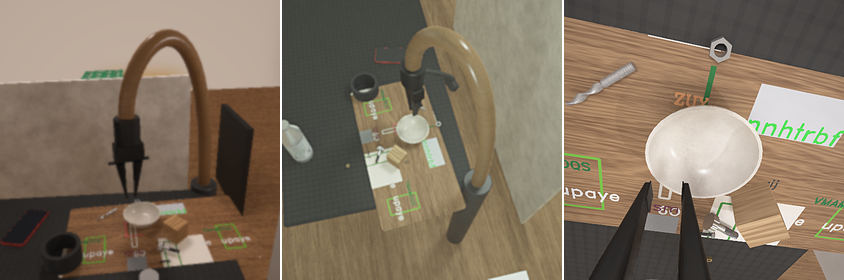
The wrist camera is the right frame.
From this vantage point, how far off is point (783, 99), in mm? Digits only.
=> 198
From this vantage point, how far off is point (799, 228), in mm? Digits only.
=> 314
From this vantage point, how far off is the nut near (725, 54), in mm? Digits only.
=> 167
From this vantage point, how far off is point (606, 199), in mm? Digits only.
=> 271
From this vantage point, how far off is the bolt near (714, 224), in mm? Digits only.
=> 272
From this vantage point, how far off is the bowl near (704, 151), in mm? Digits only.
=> 224
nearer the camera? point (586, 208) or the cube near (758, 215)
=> cube near (758, 215)
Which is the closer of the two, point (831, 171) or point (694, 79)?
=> point (694, 79)
